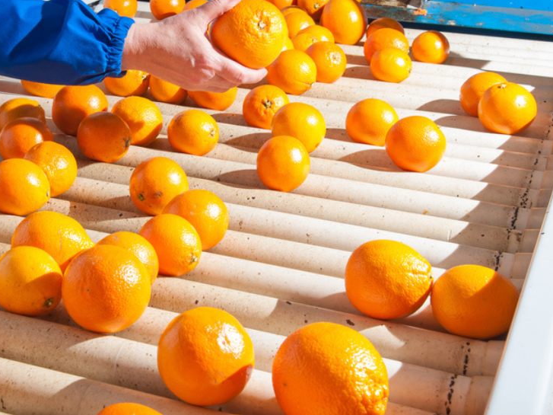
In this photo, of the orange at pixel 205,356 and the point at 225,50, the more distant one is the point at 225,50.
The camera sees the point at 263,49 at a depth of 1.04m.
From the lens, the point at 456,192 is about 1.06m away.
